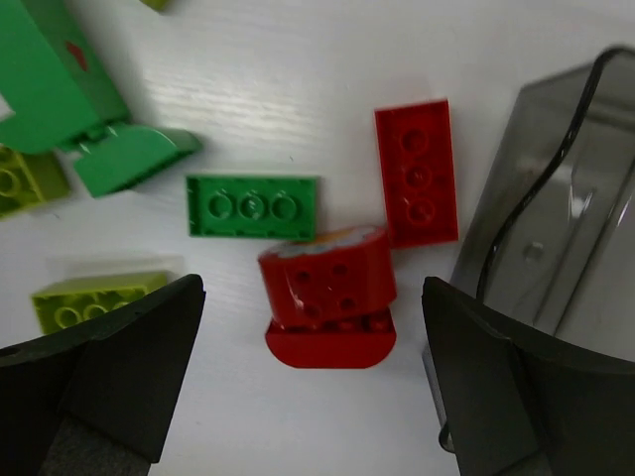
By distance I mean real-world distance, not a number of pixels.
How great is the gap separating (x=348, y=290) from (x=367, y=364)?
0.04 m

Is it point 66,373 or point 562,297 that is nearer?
point 66,373

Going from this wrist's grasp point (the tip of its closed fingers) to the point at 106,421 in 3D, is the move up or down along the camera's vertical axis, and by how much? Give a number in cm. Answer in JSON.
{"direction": "down", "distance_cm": 2.3}

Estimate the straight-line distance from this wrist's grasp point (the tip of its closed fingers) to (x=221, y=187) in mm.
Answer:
78

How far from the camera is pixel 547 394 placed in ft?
0.21

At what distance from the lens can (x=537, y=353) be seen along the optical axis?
7.5 cm

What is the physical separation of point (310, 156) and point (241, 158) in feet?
0.12

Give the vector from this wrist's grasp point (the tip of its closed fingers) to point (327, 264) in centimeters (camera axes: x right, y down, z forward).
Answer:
(0.7, -0.6, 2.2)

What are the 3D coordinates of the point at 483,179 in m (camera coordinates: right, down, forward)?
(0.079, -0.028, 0.195)

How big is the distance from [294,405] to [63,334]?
17.0 cm

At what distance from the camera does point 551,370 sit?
2.54 inches

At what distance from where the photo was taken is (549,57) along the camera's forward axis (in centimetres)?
18.0

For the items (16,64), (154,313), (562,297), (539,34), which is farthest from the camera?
(562,297)

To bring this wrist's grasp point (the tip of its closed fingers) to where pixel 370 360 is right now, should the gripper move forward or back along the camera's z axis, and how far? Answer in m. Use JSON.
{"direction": "forward", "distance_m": 0.039}

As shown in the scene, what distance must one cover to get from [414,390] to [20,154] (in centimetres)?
23.8

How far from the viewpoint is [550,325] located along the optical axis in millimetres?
212

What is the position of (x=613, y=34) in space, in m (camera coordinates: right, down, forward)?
(0.131, -0.092, 0.176)

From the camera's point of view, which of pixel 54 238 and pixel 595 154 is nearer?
pixel 595 154

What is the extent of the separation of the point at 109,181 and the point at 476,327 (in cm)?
16.1

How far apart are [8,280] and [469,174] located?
262 mm

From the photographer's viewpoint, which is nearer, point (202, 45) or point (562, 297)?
point (202, 45)

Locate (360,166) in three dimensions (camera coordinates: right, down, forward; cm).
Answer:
(1.7, -3.5, 19.6)

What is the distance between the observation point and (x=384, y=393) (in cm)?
22.8

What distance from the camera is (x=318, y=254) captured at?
0.17m

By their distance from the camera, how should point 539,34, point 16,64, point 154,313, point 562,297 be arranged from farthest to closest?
point 562,297
point 539,34
point 16,64
point 154,313

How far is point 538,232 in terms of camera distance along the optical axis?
0.20 metres

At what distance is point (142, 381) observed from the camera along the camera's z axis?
0.335ft
